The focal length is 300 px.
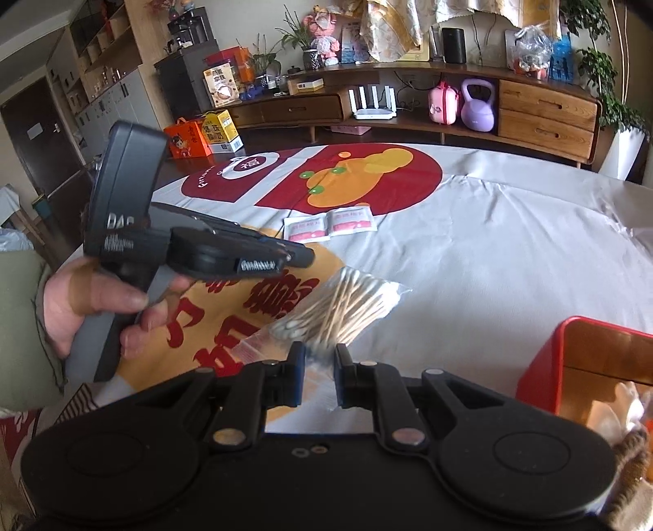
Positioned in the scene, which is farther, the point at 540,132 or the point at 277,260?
the point at 540,132

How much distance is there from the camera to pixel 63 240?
189.1cm

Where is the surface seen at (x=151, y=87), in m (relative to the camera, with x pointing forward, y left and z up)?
(2.079, 1.556, 1.756)

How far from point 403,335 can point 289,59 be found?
2.169 metres

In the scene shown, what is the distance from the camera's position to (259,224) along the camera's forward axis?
0.356 metres

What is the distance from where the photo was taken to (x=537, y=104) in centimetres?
93.2

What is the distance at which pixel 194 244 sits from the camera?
14.9 centimetres

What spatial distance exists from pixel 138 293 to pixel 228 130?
82.74 inches

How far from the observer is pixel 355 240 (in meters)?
0.300

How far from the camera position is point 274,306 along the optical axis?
25.9 centimetres

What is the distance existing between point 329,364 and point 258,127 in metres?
2.127

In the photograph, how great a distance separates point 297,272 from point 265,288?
3.3 centimetres

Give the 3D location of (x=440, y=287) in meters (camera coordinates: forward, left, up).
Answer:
(0.238, -0.099, -0.008)

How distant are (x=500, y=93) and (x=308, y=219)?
1.315m

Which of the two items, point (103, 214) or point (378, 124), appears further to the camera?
point (378, 124)

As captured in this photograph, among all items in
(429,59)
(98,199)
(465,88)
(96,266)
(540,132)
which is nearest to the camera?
(98,199)

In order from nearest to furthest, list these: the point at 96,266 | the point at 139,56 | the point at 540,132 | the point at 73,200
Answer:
the point at 96,266 < the point at 540,132 < the point at 139,56 < the point at 73,200

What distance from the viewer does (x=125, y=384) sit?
0.221 metres

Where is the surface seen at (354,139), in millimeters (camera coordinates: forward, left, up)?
(1726, -213, 849)

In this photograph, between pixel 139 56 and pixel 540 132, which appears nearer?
pixel 540 132

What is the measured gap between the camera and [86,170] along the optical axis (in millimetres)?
3469

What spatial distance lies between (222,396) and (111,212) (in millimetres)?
111

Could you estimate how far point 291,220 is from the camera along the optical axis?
0.343 meters
